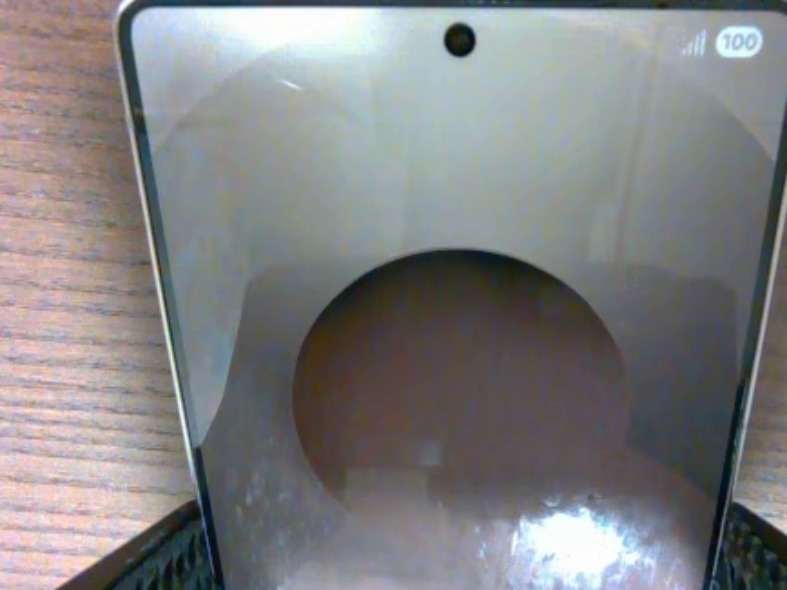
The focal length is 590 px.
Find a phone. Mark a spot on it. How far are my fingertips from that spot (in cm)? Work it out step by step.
Where the fingertips would meet: pixel (472, 536), depth ~ 9.5 cm
Phone: pixel (463, 184), depth ~ 6.9 cm
Forward = object depth - fingertip depth = 6.9 - 9.5 = -2.6 cm
Right of the fingertips ~ -0.1 cm
Down from the fingertips ~ -5.0 cm
Distance = sqrt(forward**2 + right**2 + down**2) = sqrt((-2.6)**2 + (-0.1)**2 + (-5.0)**2) = 5.6 cm
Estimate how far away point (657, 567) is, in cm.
8.7
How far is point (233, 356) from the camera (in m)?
0.076
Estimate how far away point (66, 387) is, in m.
0.088
